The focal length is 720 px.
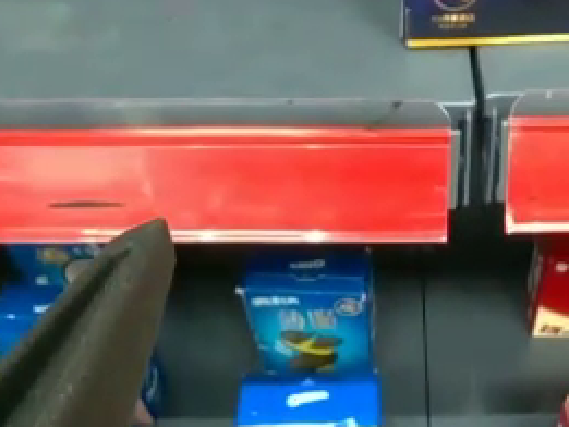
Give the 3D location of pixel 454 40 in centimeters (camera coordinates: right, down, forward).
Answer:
(6.1, -6.2, 25.1)

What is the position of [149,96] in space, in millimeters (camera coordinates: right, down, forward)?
(-44, -39, 252)

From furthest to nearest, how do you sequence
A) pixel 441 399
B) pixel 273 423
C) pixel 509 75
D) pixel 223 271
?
pixel 223 271
pixel 441 399
pixel 273 423
pixel 509 75

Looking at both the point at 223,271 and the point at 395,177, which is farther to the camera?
the point at 223,271

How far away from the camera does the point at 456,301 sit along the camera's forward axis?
2.183 ft

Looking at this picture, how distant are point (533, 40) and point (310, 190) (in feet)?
0.314

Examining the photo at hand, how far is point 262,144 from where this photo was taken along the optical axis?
0.793ft

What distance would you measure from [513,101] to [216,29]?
113mm

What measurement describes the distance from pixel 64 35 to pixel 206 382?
42.2 centimetres

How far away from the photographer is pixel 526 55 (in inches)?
9.62

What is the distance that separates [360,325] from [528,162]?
358 mm

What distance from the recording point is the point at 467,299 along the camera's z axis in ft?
2.182

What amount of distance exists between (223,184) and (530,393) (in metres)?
0.451

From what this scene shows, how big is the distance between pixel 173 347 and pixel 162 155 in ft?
1.483

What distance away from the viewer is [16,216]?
268 millimetres

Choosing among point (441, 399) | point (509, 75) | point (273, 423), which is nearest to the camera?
point (509, 75)

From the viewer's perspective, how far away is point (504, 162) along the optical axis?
0.760 ft

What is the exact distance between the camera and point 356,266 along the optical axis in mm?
557

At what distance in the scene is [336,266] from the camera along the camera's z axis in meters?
0.560

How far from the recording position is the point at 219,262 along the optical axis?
718mm

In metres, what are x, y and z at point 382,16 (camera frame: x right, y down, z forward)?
(0.038, -0.074, 0.270)

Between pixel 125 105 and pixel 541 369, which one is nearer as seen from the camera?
pixel 125 105

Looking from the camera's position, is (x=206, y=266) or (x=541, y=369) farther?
(x=206, y=266)
